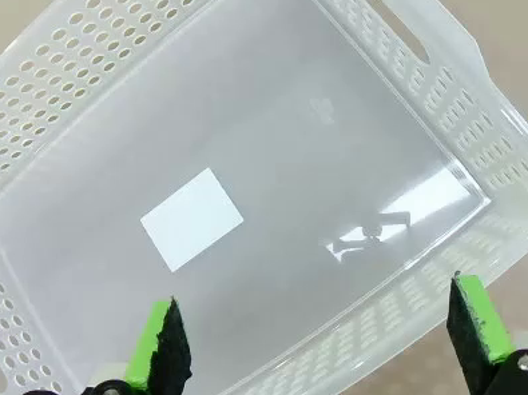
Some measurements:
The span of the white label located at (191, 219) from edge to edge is 3 centimeters.
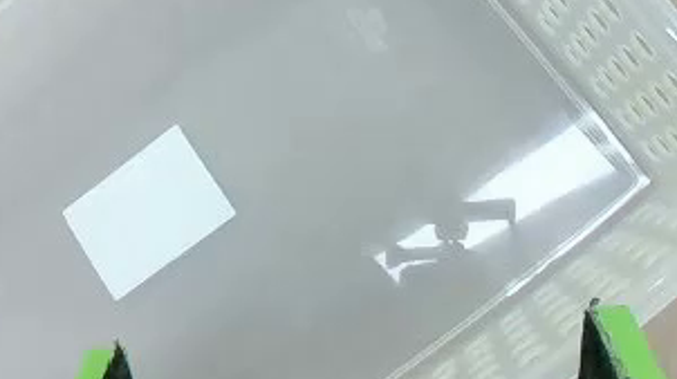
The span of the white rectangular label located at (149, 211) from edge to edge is 3 centimeters.
